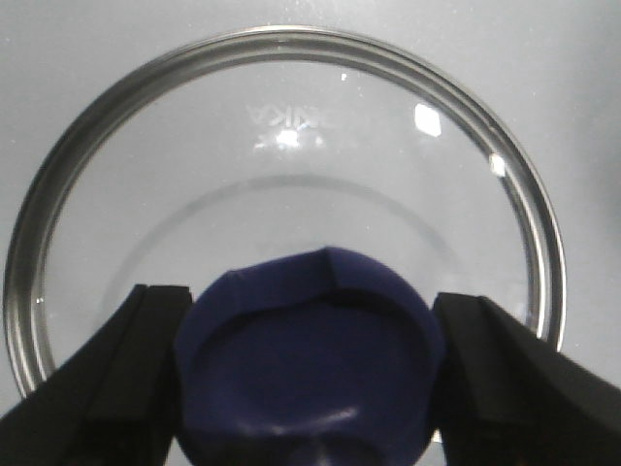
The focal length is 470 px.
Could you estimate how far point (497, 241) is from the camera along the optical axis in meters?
0.206

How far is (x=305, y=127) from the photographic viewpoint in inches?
7.78

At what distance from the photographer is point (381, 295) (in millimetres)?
87

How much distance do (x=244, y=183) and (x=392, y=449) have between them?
13.9 cm

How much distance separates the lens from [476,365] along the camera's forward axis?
3.38 inches

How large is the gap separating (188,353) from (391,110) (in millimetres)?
143

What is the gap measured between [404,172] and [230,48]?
0.094 metres

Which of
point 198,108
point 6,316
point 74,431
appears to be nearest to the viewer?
point 74,431

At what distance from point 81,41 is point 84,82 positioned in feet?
0.057

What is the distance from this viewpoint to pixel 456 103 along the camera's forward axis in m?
0.154

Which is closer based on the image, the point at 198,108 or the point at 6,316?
the point at 6,316

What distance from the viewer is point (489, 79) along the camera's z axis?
206 mm

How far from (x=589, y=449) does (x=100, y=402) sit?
7.2 cm

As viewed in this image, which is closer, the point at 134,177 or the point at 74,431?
the point at 74,431

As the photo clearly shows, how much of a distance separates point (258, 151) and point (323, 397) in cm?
13.1

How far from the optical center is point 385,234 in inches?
8.11

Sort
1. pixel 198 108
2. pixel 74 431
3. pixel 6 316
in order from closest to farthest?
pixel 74 431 < pixel 6 316 < pixel 198 108

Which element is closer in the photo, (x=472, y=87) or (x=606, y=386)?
(x=606, y=386)

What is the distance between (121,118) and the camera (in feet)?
0.481

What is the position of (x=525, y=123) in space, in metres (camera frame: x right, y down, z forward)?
(0.092, -0.038, 0.206)

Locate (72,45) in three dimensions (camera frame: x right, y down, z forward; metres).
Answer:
(-0.102, -0.071, 0.204)

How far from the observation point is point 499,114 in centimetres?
20.6

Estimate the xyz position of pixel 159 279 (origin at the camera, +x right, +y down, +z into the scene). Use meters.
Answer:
(-0.065, 0.029, 0.203)
